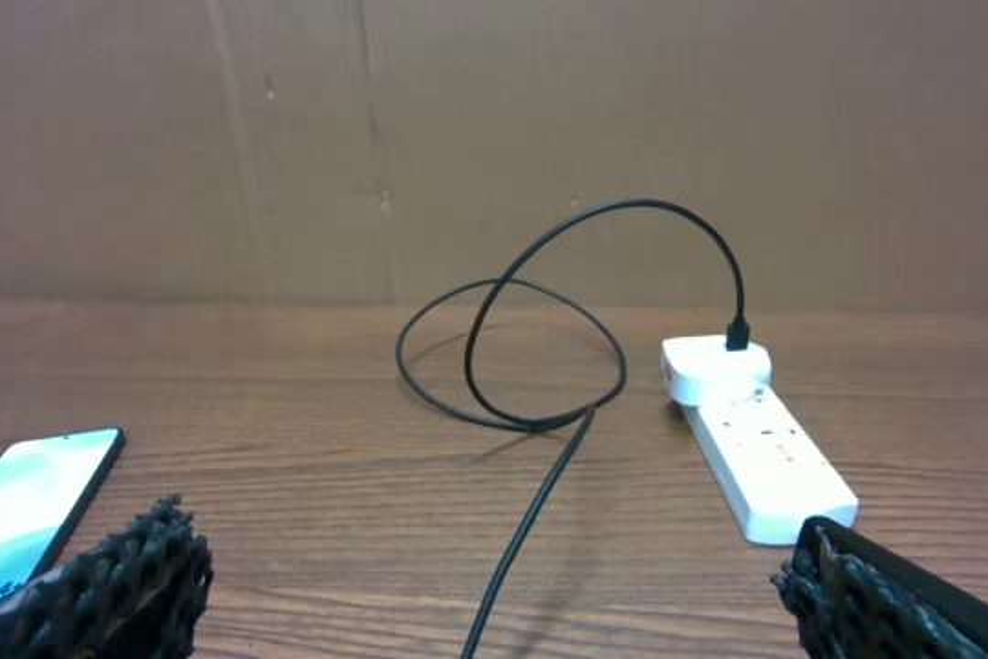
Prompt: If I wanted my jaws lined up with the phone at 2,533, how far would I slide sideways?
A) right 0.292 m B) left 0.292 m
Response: B

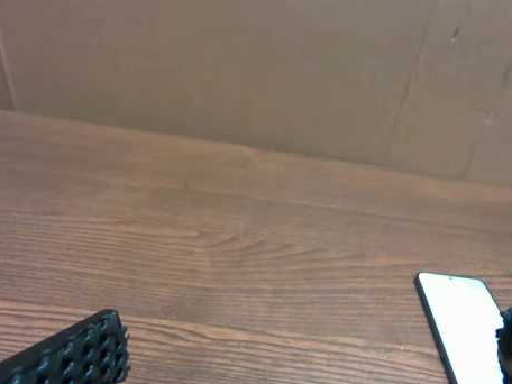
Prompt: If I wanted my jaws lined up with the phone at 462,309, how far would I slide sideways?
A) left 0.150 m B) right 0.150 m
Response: B

